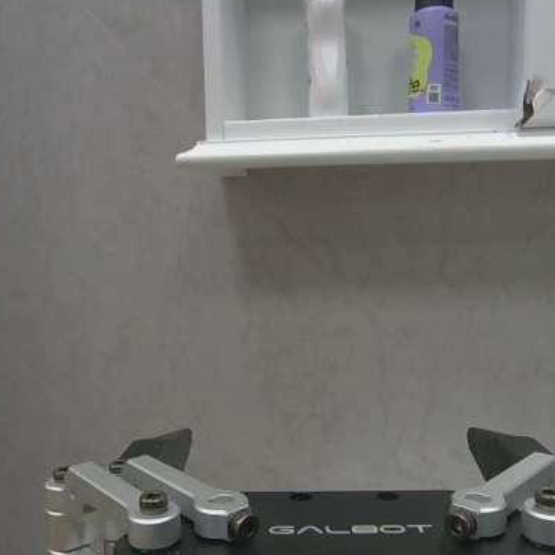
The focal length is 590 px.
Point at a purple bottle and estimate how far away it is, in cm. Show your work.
Pixel: (433, 84)
Edge pixels: (412, 43), (457, 43)
Span in the image = 457 - 412 = 45 px
Physical span ≈ 3.9 cm
Distance = focal length · physical span / span in the image = 590 · 3.9 / 45 = 51.1 cm
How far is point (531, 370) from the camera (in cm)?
60.2
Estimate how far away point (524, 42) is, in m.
0.470
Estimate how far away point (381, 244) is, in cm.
61.1
